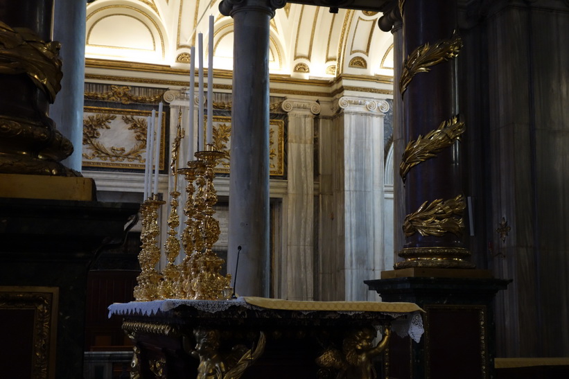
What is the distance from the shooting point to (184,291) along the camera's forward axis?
15.4 feet

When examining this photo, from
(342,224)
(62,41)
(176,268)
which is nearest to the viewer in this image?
(176,268)

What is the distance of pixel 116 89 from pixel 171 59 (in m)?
1.26

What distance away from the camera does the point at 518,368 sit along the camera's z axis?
691 cm

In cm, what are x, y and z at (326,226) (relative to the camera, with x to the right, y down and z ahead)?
(85, 75, 1524)

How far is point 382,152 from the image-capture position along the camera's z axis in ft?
50.2

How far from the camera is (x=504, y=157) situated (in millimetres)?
9250

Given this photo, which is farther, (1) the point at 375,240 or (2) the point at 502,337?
(1) the point at 375,240

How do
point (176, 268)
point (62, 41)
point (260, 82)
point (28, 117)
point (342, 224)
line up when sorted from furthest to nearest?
point (342, 224)
point (260, 82)
point (62, 41)
point (176, 268)
point (28, 117)

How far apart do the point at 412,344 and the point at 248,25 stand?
5.53 m

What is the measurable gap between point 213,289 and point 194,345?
34cm

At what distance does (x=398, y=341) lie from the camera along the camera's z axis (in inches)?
259

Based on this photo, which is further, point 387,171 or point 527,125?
point 387,171

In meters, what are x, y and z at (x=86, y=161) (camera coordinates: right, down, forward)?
(-3.72, -0.53, 13.94)

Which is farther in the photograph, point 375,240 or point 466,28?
point 375,240

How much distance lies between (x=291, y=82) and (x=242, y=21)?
16.5 ft

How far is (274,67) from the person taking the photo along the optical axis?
15477mm

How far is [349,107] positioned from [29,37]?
12.2 m

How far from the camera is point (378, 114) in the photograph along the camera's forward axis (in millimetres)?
15281

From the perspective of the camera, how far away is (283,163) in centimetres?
1511

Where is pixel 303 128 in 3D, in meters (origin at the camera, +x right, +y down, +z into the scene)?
(0.40, -1.25, 15.20)

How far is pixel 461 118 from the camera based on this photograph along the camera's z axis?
6.89 meters

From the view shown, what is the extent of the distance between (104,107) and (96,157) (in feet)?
3.25
